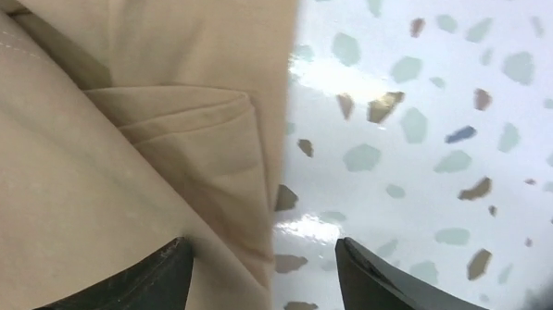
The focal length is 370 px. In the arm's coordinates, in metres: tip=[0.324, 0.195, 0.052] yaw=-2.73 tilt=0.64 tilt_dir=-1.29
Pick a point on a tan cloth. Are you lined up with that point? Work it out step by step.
Tan cloth: at (71, 197)
Spot straight below the gripper: (257, 226)
Gap right in the picture ≈ -0.082 m
Gap up in the picture ≈ 0.016 m
Picture right, in the arm's axes = (cos(yaw), sin(yaw)) = (cos(-2.73), sin(-2.73)) = (-0.916, -0.400)
Picture up, in the arm's axes = (-sin(yaw), cos(yaw)) = (0.400, -0.916)
Move = gap right · picture right + gap up · picture up = -0.082 · (-0.916, -0.400) + 0.016 · (0.400, -0.916) = (0.082, 0.018) m
Goal = tip + move = (0.324, 0.195) + (0.082, 0.018) = (0.406, 0.213) m
Distance to move = √(0.082² + 0.018²) = 0.084 m
Lined up (within 0.02 m)? 0.084 ≥ 0.02, so no
